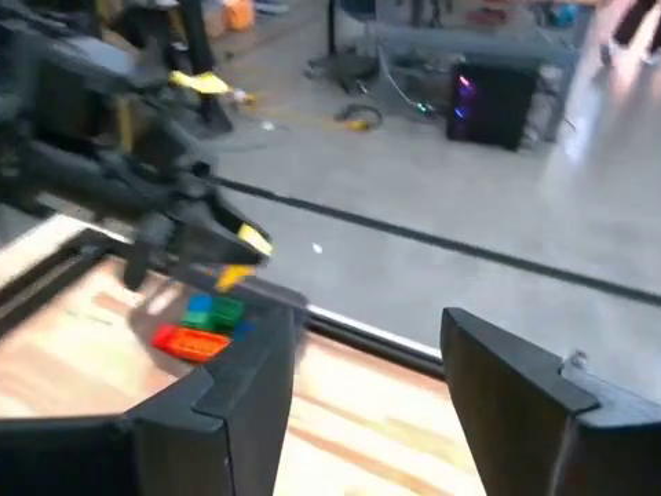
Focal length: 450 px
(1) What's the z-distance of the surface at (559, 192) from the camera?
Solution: Roughly 243.1 centimeters from the viewpoint.
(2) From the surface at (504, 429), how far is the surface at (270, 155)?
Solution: ~294.7 centimeters
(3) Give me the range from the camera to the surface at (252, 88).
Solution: Estimated at 381.3 centimeters.
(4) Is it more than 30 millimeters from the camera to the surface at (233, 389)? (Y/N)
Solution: Y.
